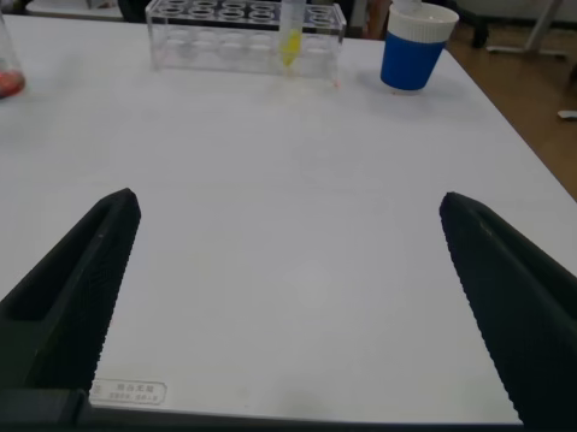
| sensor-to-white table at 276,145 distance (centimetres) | 39.8 |
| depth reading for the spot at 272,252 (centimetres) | 29.1 |
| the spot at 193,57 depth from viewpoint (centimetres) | 51.2 |
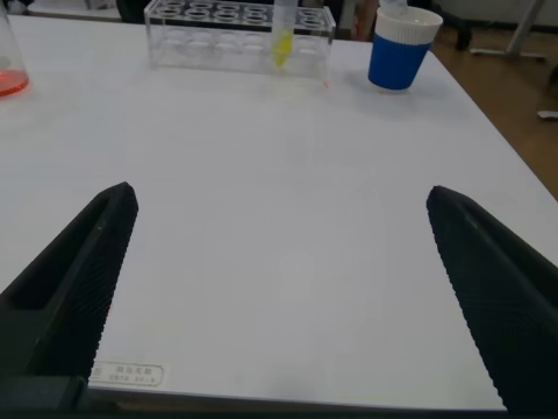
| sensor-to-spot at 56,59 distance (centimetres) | 49.6 |
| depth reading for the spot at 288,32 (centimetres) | 48.8 |
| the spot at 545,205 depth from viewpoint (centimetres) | 36.8 |
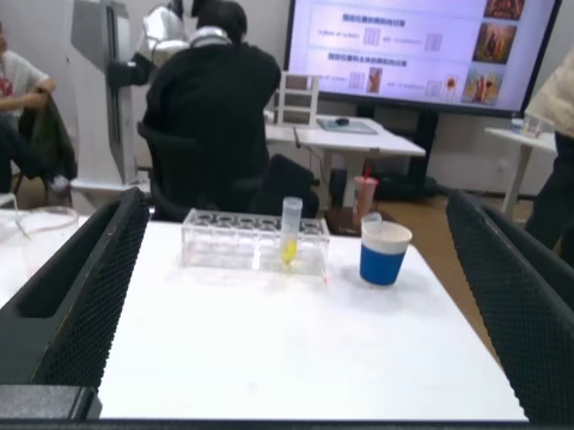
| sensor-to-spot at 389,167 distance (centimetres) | 346.5 |
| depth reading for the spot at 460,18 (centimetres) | 286.4 |
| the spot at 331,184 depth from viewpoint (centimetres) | 310.5 |
